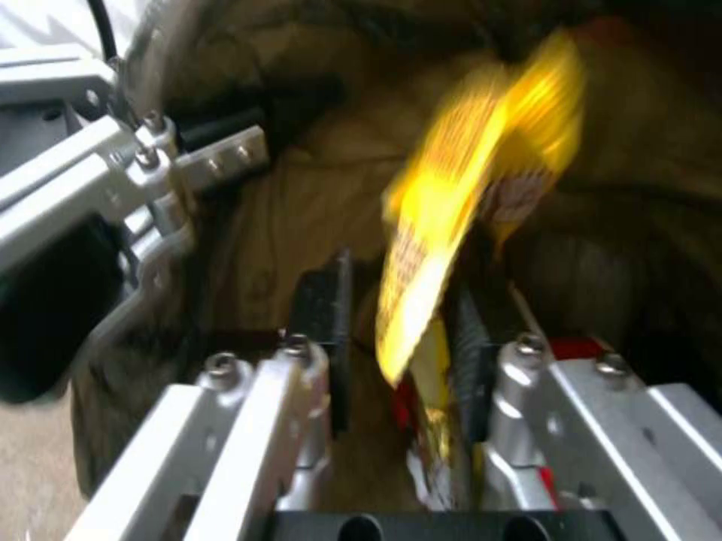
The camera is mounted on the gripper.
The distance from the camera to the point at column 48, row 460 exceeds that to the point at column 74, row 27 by 31 cm.
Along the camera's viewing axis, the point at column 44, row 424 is 69 cm out.
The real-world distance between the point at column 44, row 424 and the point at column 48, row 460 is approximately 6 cm.
